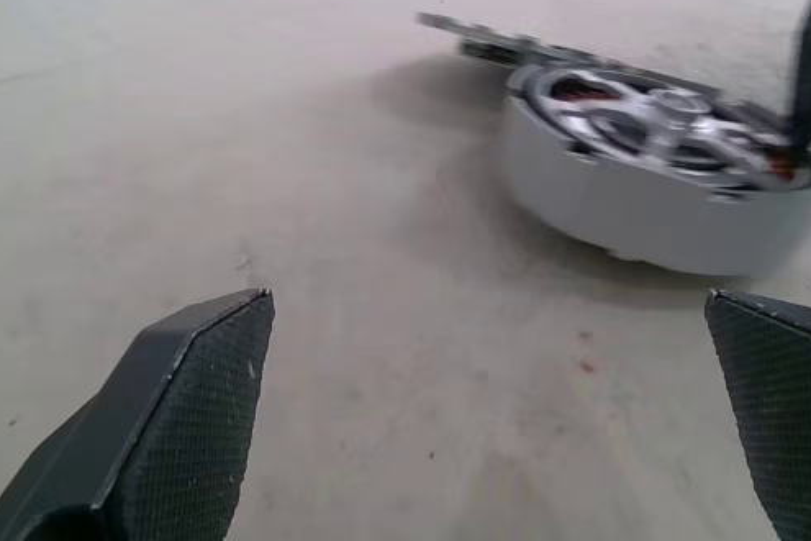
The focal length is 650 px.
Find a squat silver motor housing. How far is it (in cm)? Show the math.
Position in the image: (659, 212)
Opposite edges: (501, 129), (798, 243)
Span in pixels = sqrt((798 - 501)^2 + (243 - 129)^2) = 318 px
Actual span: about 9.1 cm
Distance from the camera = focal length * actual span / span in pixels = 650 * 9.1 / 318 = 18.6 cm
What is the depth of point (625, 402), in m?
0.154
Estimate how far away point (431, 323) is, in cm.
17.3
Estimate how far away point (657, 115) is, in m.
0.200
